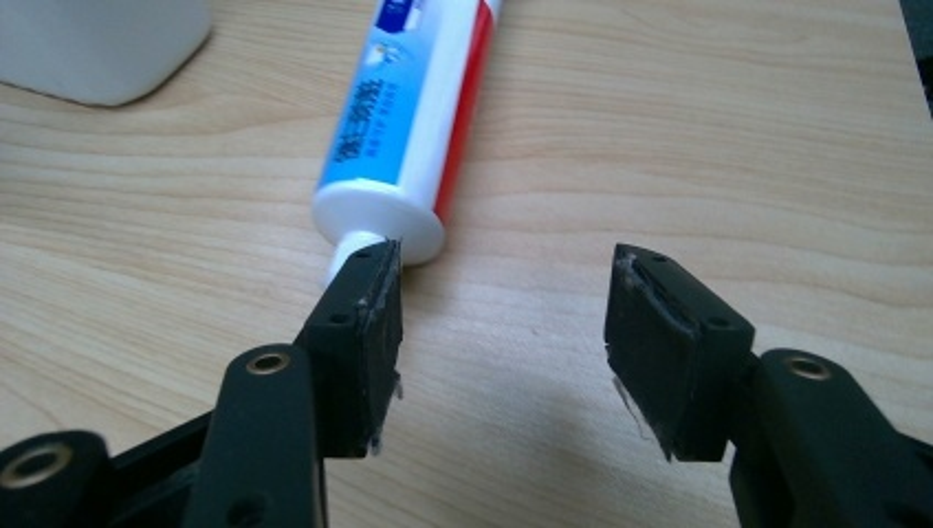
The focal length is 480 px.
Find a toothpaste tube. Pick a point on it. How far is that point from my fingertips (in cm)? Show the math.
Where the fingertips would meet: pixel (503, 300), depth ≈ 11.2 cm
Toothpaste tube: pixel (412, 122), depth ≈ 13.4 cm
Ahead = object depth − fingertip depth = 13.4 − 11.2 = 2.2 cm
Right of the fingertips ≈ -2.4 cm
Down from the fingertips ≈ -4.9 cm
Total distance = √(ahead² + right² + down²) = √(2.2² + (-2.4)² + (-4.9)²) = 5.9 cm
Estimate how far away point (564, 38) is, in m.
0.206
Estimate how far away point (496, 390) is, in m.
0.130
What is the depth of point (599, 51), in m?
0.201
